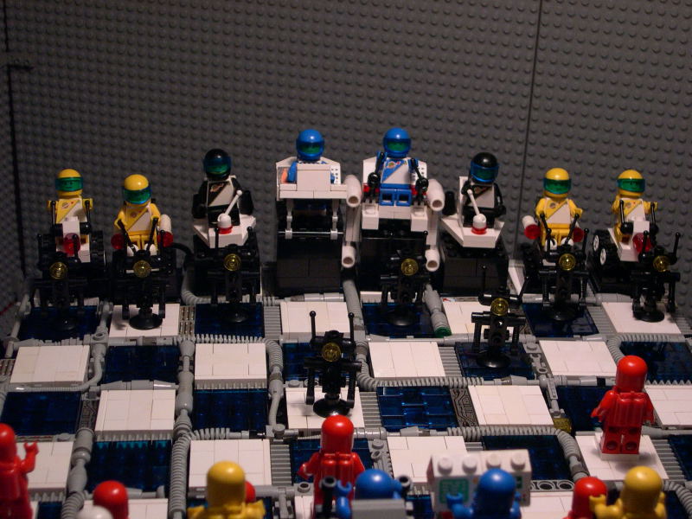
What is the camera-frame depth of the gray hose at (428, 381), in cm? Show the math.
Opposite edges: (359, 363), (483, 383)
True size across the line of sight ≈ 5.7 cm
Size in pixels = √((483 - 359)² + (383 - 363)²) = 126 px
Focal length ≈ 1340 px
Distance from the camera = focal length · true size / size in pixels = 1340 · 5.7 / 126 = 60.6 cm
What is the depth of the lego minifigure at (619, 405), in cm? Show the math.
Opposite edges: (644, 360), (602, 453)
True size across the line of sight ≈ 4.1 cm
Size in pixels = √((644 - 602)² + (453 - 360)²) = 102 px
Distance from the camera = focal length · true size / size in pixels = 1340 · 4.1 / 102 = 53.9 cm
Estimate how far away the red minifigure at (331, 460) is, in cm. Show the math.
Opposite edges: (323, 421), (354, 483)
True size across the line of sight ≈ 2.6 cm
Size in pixels = √((354 - 323)² + (483 - 421)²) = 69 px
Distance from the camera = focal length · true size / size in pixels = 1340 · 2.6 / 69 = 50.5 cm
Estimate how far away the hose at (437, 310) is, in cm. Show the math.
Opposite edges: (427, 283), (444, 337)
True size across the line of sight ≈ 2.8 cm
Size in pixels = √((444 - 427)² + (337 - 283)²) = 57 px
Distance from the camera = focal length · true size / size in pixels = 1340 · 2.8 / 57 = 65.8 cm
